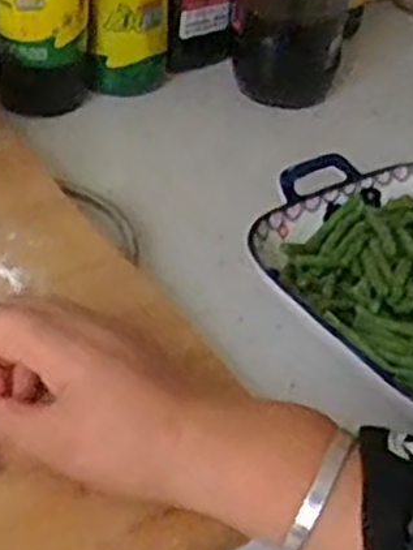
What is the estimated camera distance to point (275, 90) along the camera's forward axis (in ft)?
2.278

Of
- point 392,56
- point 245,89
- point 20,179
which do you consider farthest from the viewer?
point 392,56

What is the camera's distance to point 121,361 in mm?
364

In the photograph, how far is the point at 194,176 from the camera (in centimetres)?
62.0

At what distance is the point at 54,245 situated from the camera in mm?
507

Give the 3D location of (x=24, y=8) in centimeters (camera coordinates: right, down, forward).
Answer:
(-12.7, -18.5, 60.2)

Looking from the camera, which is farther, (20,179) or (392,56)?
(392,56)

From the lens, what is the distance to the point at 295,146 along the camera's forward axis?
676 millimetres

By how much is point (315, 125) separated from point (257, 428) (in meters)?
0.404

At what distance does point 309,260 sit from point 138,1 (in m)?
0.259

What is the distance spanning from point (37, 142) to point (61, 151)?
0.75 inches

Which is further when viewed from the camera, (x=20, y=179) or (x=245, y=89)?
(x=245, y=89)

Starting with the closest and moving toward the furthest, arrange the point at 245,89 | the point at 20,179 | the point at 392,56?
1. the point at 20,179
2. the point at 245,89
3. the point at 392,56

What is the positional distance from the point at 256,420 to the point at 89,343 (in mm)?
72

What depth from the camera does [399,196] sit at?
570 millimetres

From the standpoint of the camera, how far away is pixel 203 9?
71.2 centimetres

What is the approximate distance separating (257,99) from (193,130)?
7.0 cm

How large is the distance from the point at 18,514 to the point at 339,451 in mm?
127

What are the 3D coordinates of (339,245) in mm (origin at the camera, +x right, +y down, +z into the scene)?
(75, -18, 521)

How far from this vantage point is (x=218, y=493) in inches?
13.74

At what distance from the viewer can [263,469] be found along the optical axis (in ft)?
1.148

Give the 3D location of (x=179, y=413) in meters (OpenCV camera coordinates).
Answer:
(-0.011, 0.052, 0.355)
